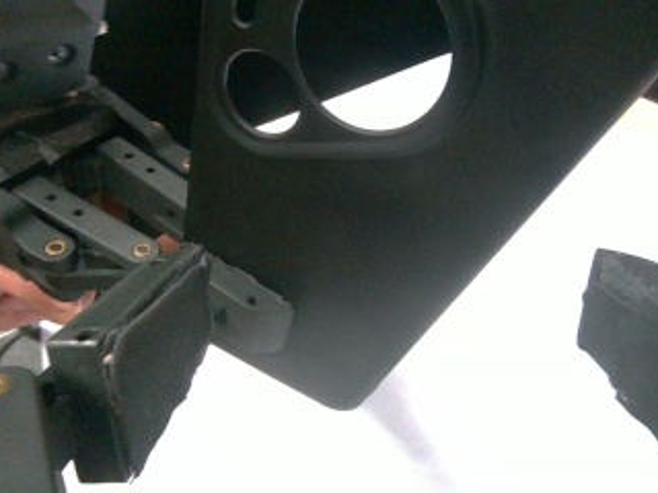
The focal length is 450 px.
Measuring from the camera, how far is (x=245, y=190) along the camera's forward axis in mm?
133

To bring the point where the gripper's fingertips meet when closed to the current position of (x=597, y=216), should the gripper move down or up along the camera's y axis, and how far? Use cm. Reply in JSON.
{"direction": "up", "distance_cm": 3.1}

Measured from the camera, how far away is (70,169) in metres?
0.158

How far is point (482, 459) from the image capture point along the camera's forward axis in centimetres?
22.3

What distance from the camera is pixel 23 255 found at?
0.443ft

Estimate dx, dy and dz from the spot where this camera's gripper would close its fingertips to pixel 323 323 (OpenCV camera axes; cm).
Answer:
(-1.5, 1.7, 3.6)

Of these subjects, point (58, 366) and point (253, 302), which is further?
point (253, 302)

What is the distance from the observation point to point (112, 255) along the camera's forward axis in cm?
13.9

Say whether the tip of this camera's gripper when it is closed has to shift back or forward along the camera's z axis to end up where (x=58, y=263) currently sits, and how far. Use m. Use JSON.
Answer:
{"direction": "forward", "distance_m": 0.021}

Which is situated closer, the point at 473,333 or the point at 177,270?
the point at 177,270

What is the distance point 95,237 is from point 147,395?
84mm

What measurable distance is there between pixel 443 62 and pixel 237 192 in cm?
47.3

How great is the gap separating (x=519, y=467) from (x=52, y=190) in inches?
9.27

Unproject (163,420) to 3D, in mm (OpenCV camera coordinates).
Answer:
(-28, 30, 77)

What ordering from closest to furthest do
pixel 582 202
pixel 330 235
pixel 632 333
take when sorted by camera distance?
1. pixel 632 333
2. pixel 330 235
3. pixel 582 202

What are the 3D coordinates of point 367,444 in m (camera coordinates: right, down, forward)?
(0.021, 0.106, 0.238)

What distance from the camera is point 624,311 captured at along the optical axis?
0.077m

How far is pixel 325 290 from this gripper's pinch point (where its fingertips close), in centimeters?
3.2

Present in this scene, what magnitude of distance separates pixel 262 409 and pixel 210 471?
41mm

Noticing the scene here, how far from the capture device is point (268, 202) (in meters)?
0.132

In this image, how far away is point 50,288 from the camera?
0.451ft

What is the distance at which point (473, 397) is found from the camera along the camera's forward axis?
24.6 centimetres

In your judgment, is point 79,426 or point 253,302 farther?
point 253,302

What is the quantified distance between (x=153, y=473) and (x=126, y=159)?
179 millimetres

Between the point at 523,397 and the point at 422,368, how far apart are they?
5.7 cm

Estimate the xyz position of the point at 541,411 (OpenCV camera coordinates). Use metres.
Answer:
(0.115, 0.089, 0.235)

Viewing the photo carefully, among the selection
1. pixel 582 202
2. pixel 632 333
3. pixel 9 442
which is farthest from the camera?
pixel 582 202
